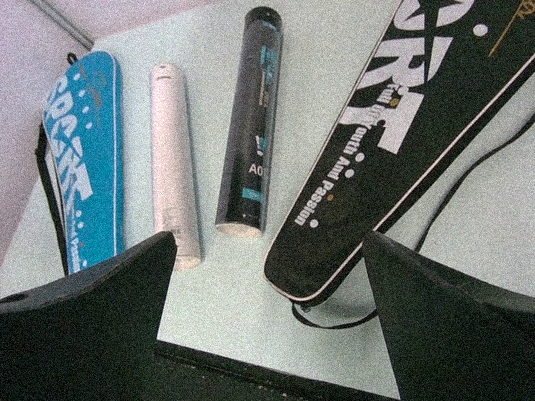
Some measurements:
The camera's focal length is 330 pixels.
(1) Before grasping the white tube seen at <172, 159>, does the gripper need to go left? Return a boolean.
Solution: True
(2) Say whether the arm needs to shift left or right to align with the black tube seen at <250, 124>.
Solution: Left.
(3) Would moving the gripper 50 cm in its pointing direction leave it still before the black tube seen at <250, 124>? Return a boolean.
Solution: False
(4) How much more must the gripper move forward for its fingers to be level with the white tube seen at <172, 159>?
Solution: 30.7 cm.
